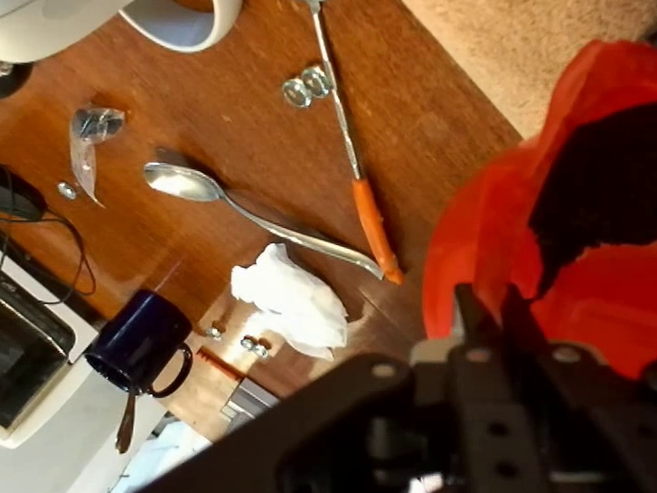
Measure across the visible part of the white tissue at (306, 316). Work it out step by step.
Actual span ≈ 10.7 cm
Edges: (252, 266), (339, 346)
Span in pixels = √((339 − 252)² + (346 − 266)²) = 118 px
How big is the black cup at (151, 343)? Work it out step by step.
Actual span ≈ 11.0 cm
Edges: (119, 386), (177, 309)
Span in pixels = √((177 − 119)² + (386 − 309)²) = 96 px
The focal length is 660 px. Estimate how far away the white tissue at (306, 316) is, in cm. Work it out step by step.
Distance = focal length × actual span ÷ span in pixels = 660 × 10.7 ÷ 118 = 59.8 cm
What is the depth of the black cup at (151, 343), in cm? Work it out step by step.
Distance = focal length × actual span ÷ span in pixels = 660 × 11.0 ÷ 96 = 75.6 cm
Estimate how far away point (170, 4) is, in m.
0.40
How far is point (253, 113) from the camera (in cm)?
44.7
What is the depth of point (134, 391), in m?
0.76
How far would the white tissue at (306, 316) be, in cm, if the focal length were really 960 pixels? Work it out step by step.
Distance = focal length × actual span ÷ span in pixels = 960 × 10.7 ÷ 118 = 87.1 cm
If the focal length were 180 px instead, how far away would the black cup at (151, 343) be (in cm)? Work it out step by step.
Distance = focal length × actual span ÷ span in pixels = 180 × 11.0 ÷ 96 = 20.6 cm
